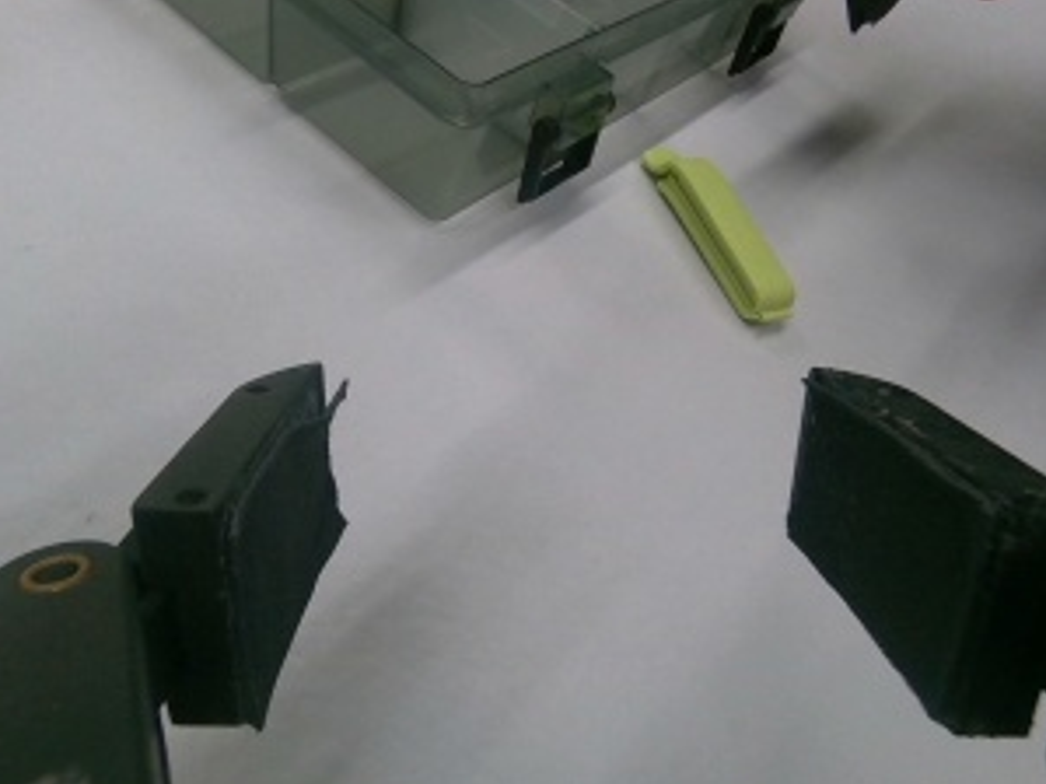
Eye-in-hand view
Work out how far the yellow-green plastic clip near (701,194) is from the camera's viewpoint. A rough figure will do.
21 cm
